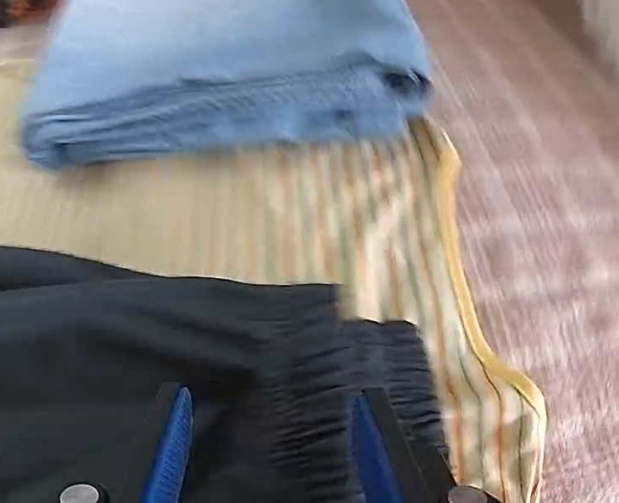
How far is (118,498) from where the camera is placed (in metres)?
0.07

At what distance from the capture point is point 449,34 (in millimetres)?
368

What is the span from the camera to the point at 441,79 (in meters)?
0.33

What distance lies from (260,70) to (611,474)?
26.4 centimetres

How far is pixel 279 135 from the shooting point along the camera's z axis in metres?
0.27

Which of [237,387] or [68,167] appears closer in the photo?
[237,387]

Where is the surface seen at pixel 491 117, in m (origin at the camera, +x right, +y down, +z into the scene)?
(0.119, -0.087, 0.313)

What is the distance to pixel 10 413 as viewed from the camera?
16.2 cm

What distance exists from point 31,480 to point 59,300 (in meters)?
0.07

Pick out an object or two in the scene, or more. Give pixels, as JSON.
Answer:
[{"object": "waistband", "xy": [331, 410]}]

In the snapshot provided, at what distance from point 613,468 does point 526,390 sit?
0.216ft

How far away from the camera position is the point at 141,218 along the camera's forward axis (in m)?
0.26

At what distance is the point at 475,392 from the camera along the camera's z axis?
205 millimetres

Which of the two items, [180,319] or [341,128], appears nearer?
[180,319]

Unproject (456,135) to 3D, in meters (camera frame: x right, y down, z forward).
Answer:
(0.090, -0.071, 0.301)

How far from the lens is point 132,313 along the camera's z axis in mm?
173

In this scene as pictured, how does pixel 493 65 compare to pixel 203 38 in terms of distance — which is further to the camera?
pixel 493 65

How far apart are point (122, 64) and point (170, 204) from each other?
9.2 cm
